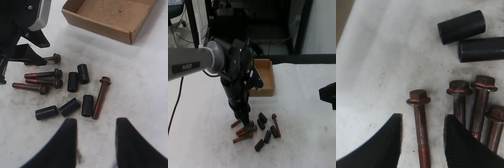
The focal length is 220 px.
<question>So which is further, pixel (56, 27) or the open-topped cardboard box @ (96, 25)?</question>
<answer>pixel (56, 27)</answer>
<question>I want to know how far the longer bolt @ (101, 96) is from the camera. Answer in inches. Roughly is fine.</question>
<answer>14</answer>
<question>Estimate the distance that separates the longer bolt @ (101, 96) and pixel (28, 48). Answer in inches. Roughly is fine.</question>
<answer>5</answer>
<question>Depth-wise, pixel (28, 48) or pixel (77, 69): which comes first?</question>
<answer>pixel (28, 48)</answer>
